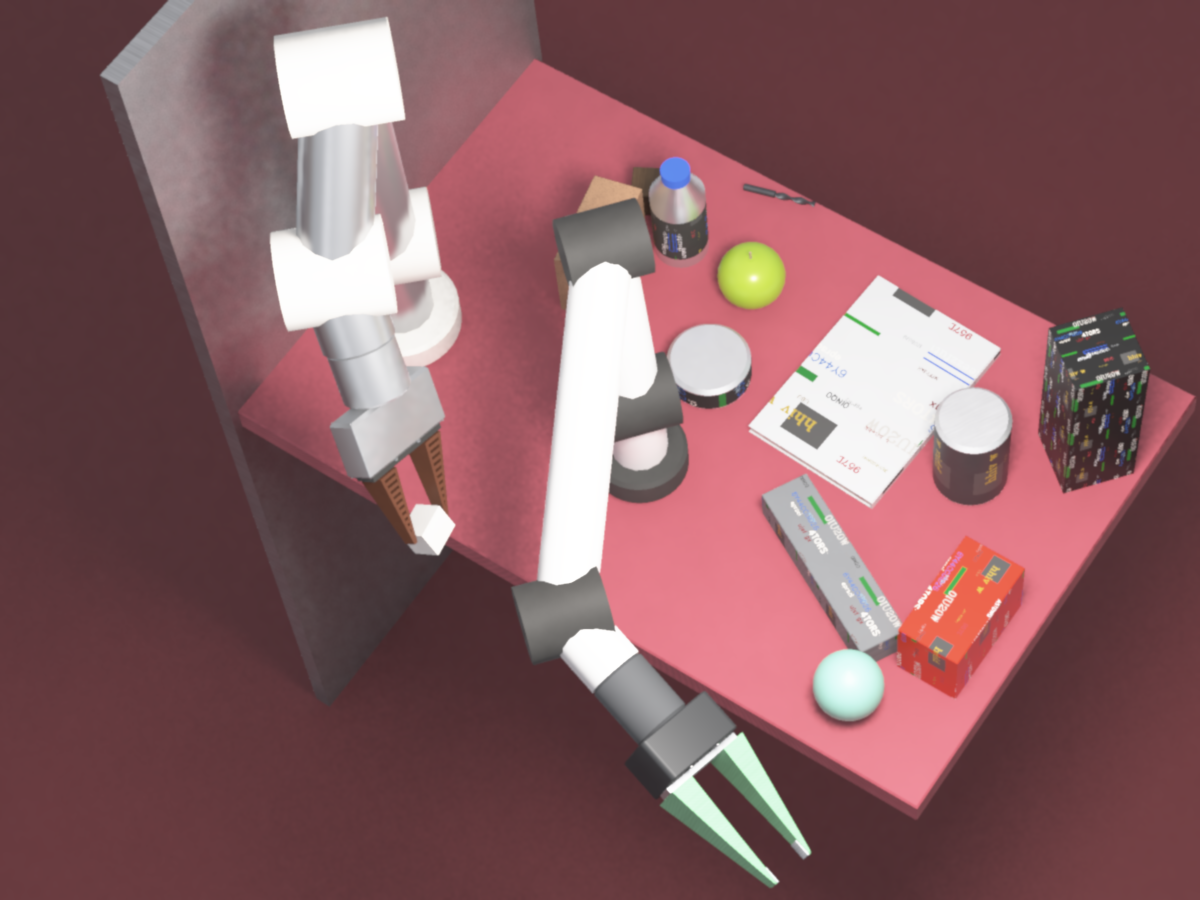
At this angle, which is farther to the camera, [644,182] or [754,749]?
[754,749]

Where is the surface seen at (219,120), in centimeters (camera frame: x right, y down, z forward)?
(-34.9, -30.3, 281.5)

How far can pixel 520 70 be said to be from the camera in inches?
130.32

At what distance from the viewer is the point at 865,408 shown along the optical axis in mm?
3061

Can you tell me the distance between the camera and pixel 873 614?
9.564 feet

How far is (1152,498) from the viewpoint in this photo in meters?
3.769

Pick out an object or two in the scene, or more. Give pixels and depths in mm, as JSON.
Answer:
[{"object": "book", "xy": [873, 391], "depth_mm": 3070}]

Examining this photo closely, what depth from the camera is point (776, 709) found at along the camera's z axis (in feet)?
9.560

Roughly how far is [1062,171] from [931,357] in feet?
3.330

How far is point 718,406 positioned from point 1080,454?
370mm

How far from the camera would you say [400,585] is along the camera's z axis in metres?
3.713

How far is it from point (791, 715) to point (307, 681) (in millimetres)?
977

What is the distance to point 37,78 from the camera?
4225 millimetres

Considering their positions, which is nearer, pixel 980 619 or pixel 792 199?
pixel 980 619

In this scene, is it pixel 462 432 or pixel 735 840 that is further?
pixel 462 432

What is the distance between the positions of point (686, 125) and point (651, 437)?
1.212 metres

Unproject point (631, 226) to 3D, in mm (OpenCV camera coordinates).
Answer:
(29, -204, 2800)

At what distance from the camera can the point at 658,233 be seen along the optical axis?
3139mm
